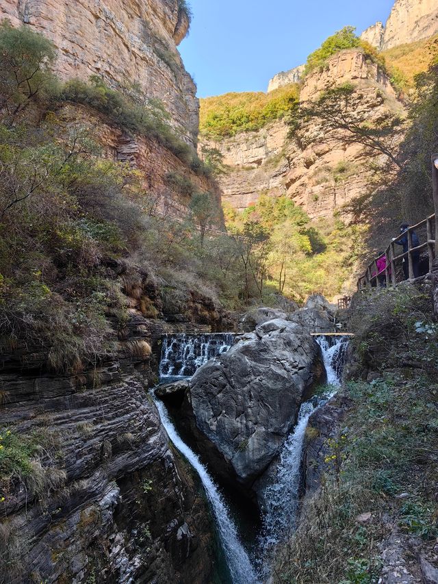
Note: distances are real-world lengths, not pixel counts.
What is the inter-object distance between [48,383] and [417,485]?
4.53m

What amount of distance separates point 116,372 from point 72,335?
1147mm

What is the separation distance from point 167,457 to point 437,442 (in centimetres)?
388

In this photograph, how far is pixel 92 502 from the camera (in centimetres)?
358

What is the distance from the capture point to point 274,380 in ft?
21.2

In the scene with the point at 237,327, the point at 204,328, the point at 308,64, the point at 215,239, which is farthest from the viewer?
the point at 308,64

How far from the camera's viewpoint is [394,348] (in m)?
5.41

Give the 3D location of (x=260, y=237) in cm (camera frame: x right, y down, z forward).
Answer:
(308, -407, 2170)

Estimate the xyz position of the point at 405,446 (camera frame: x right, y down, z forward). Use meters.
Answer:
(2.13, 1.76, 3.34)

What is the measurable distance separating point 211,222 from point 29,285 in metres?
16.5

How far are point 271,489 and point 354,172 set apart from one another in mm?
31192

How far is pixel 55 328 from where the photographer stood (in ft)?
13.7

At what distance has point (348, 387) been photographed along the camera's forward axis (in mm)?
5941

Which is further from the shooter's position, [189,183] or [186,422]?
[189,183]

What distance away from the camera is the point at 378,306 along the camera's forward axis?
611cm

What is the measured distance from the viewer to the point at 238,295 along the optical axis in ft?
63.5

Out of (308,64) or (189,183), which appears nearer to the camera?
(189,183)

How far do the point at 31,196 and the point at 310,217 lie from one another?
30722mm

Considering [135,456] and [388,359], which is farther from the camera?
[388,359]

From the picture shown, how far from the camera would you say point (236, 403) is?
6.32 meters

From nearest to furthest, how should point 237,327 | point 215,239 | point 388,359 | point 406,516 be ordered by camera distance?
1. point 406,516
2. point 388,359
3. point 237,327
4. point 215,239

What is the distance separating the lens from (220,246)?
1864 cm

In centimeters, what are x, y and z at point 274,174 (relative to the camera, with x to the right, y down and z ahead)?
(729, -1530, 3819)
